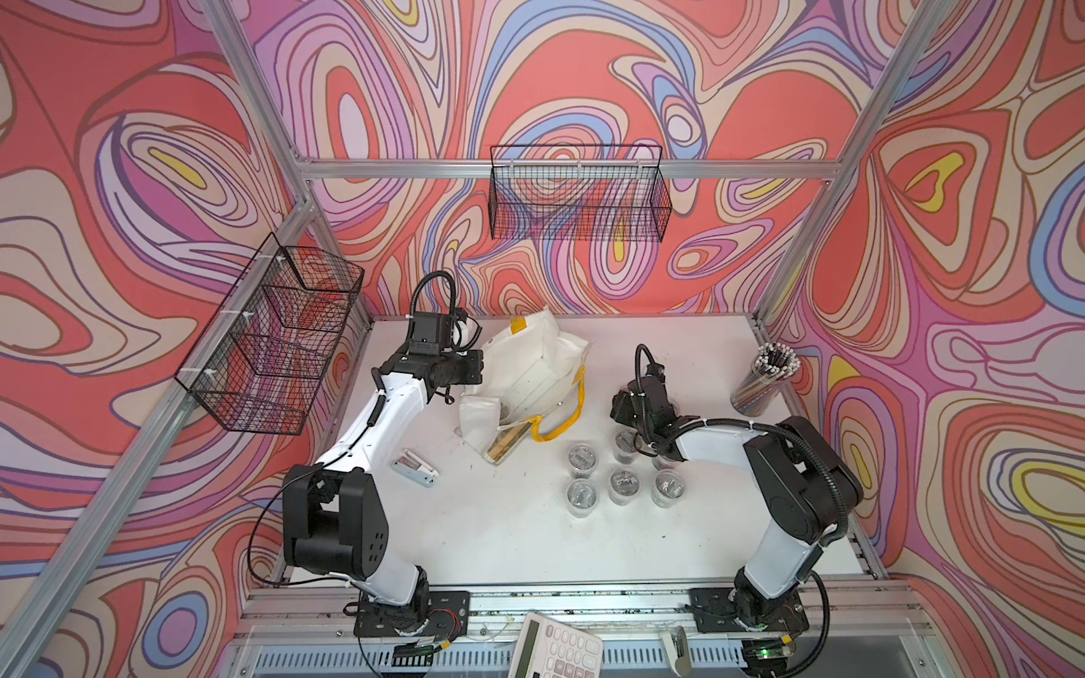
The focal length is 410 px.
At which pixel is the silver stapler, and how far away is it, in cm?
(412, 467), 90.5 cm
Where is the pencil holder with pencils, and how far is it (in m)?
(756, 391), 0.953 m
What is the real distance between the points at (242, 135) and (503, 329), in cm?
60.0
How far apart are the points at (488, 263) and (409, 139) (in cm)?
34.2
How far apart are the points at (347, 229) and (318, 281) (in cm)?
14.7
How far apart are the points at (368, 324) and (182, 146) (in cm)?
63.8
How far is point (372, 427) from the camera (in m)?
0.505
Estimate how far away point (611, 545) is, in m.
0.828
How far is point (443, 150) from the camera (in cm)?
90.1
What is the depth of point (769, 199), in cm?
99.1
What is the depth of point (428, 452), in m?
0.948
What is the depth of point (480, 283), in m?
1.170
